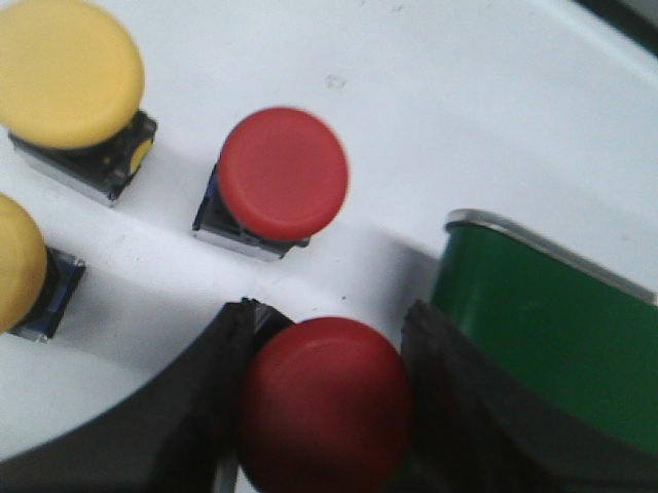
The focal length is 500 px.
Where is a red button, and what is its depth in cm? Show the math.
Pixel: (282, 177)
Edge pixels: (283, 108), (283, 239)
Apparent size = 239 - 108 = 131 px
Actual size: about 3.8 cm
Distance from the camera = focal length * actual size / apparent size = 500 * 3.8 / 131 = 14.5 cm
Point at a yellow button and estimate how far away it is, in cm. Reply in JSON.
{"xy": [72, 71], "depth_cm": 12.8}
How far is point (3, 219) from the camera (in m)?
0.121
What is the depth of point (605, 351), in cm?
17.5
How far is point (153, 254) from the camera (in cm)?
20.0
